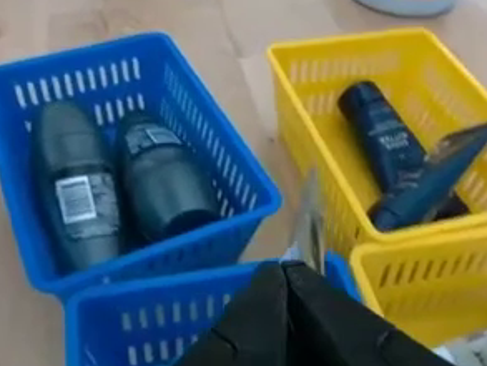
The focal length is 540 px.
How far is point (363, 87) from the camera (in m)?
0.340
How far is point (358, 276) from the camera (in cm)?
21.9
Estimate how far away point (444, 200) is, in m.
0.280
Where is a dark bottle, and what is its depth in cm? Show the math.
Pixel: (70, 153)
Edge pixels: (37, 193), (114, 174)
Apparent span = sqrt((114 - 37)**2 + (193 - 174)**2) = 79 px
Real span ~ 4.0 cm
Depth = focal length * real span / apparent span = 540 * 4.0 / 79 = 27.3 cm
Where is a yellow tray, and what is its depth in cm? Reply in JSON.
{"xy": [436, 280], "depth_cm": 25.2}
